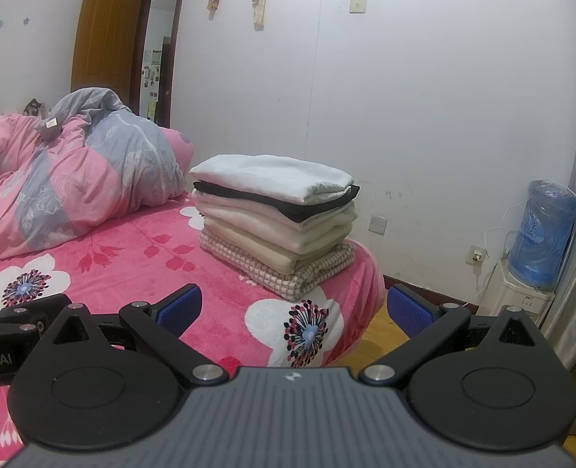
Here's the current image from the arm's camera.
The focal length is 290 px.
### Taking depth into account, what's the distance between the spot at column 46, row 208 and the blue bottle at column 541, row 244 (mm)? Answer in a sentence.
In the real scene, the spot at column 46, row 208 and the blue bottle at column 541, row 244 are separated by 1546 mm, point to point.

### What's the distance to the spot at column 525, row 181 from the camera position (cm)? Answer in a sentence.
The distance from the camera to the spot at column 525, row 181 is 93.3 cm.

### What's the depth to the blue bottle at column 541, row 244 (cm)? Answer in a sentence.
From where the picture was taken, the blue bottle at column 541, row 244 is about 76.4 cm away.

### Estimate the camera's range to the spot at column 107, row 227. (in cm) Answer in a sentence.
The camera sees the spot at column 107, row 227 at a depth of 69.6 cm.

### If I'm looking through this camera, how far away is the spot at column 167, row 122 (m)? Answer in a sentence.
From where the picture was taken, the spot at column 167, row 122 is about 2.078 m away.

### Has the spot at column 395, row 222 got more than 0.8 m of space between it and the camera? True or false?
True.

